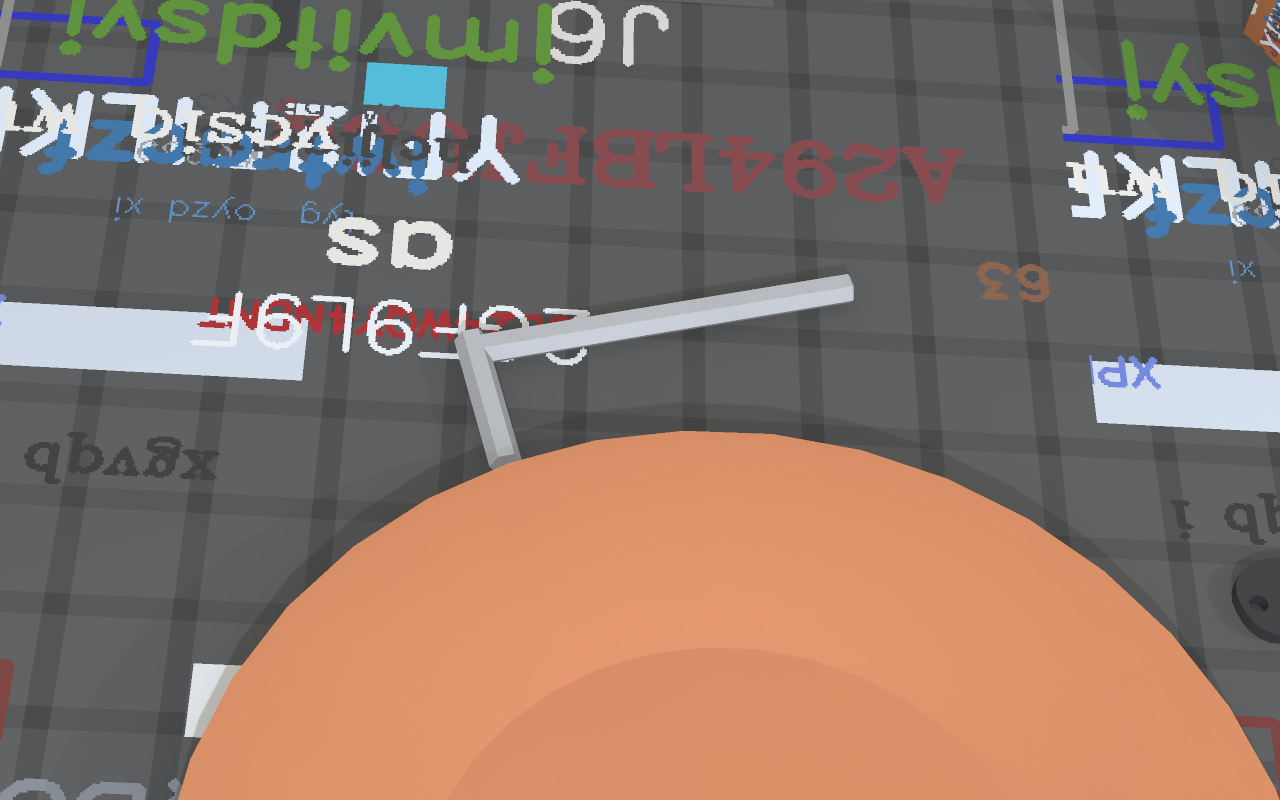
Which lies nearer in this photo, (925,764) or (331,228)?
(925,764)

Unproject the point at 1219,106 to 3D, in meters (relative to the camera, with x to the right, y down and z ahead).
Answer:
(0.138, -0.070, 0.606)

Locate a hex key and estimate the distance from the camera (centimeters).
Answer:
(616, 329), 54.6 centimeters

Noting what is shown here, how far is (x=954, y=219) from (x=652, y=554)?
0.402ft

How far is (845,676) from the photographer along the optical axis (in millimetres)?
502

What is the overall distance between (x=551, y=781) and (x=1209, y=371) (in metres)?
0.179

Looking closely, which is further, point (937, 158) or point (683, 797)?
point (937, 158)

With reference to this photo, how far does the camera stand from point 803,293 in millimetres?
555

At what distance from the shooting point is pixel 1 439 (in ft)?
1.718

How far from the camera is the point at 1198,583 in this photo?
0.526 metres

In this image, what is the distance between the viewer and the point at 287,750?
18.66 inches

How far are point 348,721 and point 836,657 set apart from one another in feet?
0.319

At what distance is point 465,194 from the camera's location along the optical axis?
57.2 centimetres

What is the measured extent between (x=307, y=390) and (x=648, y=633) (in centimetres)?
9.3

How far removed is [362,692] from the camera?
19.03 inches

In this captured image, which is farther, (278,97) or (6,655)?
(278,97)

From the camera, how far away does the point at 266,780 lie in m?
0.470

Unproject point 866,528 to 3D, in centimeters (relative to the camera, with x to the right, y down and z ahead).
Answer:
(4.6, 2.6, 51.3)
